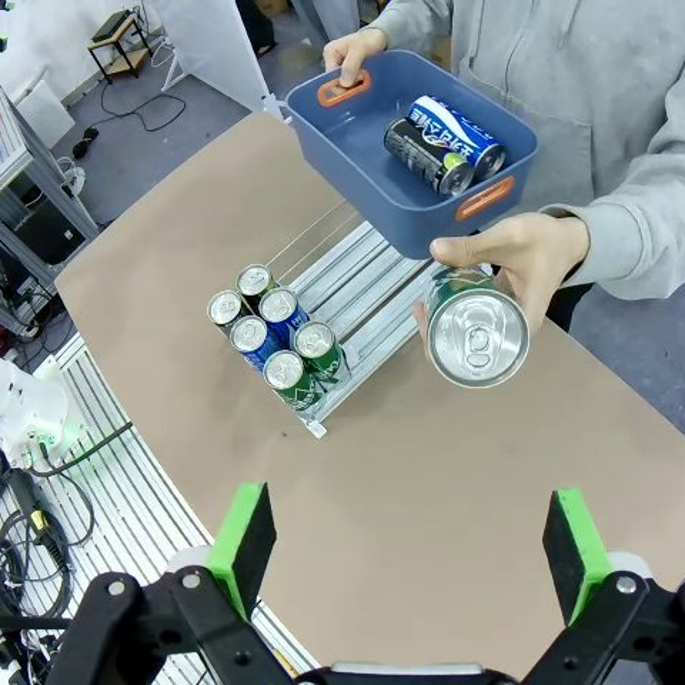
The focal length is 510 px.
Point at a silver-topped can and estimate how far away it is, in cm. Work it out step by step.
Location: (317, 343)
Edge pixels: (307, 363), (337, 341)
Size in the image = sqrt((337 - 307)^2 + (363 - 341)^2) = 37 px
Actual size: about 4.7 cm
Distance = focal length * actual size / size in the image = 510 * 4.7 / 37 = 64.8 cm
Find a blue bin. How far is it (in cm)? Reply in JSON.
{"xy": [341, 127], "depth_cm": 65.1}
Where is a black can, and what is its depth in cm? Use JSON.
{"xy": [427, 156], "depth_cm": 56.3}
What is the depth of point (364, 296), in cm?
81.2
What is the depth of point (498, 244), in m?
0.372
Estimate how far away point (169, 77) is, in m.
2.412
